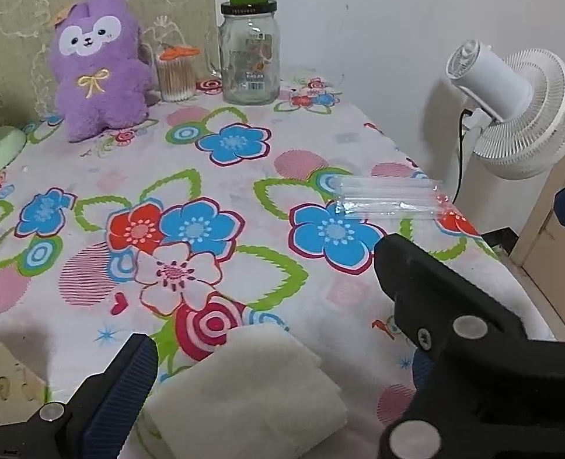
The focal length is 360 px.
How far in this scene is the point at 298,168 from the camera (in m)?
0.35

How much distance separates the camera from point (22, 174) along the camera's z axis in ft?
1.19

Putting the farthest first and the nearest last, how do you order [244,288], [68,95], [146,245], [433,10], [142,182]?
[433,10]
[68,95]
[142,182]
[146,245]
[244,288]

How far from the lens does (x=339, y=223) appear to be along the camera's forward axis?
291 millimetres

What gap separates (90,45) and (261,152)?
0.913 ft

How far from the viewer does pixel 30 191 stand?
1.105 feet

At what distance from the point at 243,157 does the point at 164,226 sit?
119mm

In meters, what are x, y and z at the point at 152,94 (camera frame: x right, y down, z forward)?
(-0.196, -0.204, 0.490)

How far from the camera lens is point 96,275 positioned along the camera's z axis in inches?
9.79

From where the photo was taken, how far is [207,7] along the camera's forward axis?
1.568 feet

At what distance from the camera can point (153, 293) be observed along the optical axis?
23.8 cm

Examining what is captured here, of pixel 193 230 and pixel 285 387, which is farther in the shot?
pixel 193 230

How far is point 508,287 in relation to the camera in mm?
238

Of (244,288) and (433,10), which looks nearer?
(244,288)

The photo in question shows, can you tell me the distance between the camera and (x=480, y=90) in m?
0.53

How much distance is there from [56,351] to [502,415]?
0.817 feet

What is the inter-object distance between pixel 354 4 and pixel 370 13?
38 mm

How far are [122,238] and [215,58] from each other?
0.39 metres

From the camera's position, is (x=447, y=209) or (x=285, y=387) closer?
(x=285, y=387)

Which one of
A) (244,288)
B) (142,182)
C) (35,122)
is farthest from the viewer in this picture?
(35,122)

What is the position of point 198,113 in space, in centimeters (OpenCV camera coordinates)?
(-11.1, -15.4, 44.9)

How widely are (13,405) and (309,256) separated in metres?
0.22

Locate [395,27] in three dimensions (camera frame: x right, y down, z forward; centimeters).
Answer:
(21.2, -38.4, 57.8)
